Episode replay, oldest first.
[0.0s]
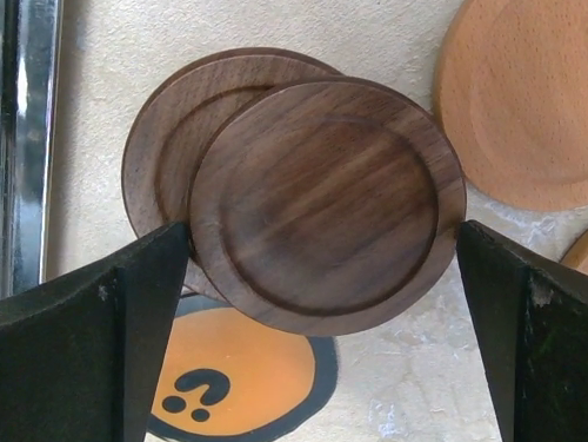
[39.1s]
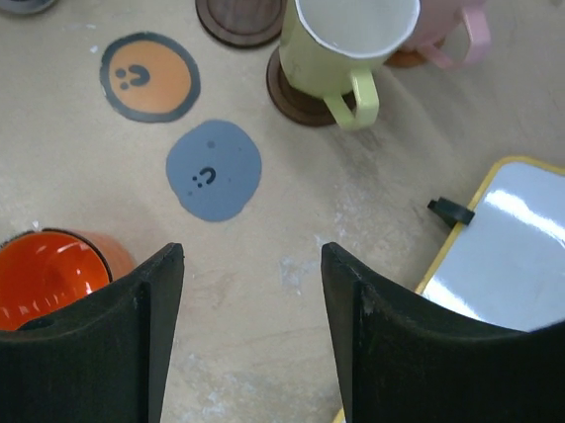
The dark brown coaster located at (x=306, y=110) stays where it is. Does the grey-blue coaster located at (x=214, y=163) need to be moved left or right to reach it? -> Right
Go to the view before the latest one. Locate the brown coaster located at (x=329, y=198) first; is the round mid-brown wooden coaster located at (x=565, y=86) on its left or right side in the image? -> Right
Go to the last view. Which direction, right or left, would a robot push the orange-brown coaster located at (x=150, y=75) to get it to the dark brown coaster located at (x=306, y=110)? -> Right
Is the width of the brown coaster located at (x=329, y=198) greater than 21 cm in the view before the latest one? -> No
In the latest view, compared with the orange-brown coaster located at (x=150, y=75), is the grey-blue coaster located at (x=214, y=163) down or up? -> Down
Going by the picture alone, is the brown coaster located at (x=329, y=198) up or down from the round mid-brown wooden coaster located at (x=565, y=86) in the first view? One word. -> Down
